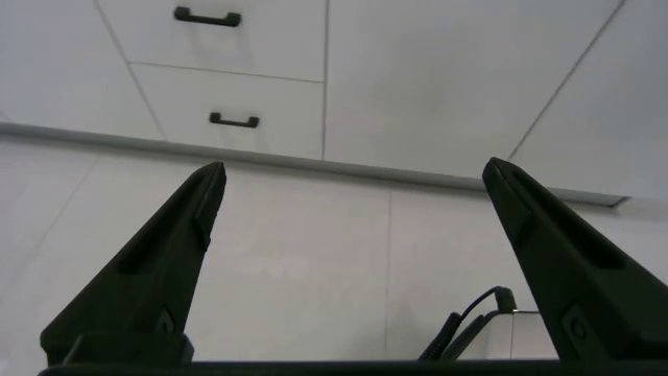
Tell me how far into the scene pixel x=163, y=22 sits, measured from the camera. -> 54.5 cm.
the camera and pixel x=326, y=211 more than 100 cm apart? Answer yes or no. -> No.
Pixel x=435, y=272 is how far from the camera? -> 71.8 cm.
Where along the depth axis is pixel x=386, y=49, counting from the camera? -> 53.5 cm.
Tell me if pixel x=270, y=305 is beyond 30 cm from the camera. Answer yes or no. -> Yes.
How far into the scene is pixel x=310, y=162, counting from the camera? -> 82.8 cm.
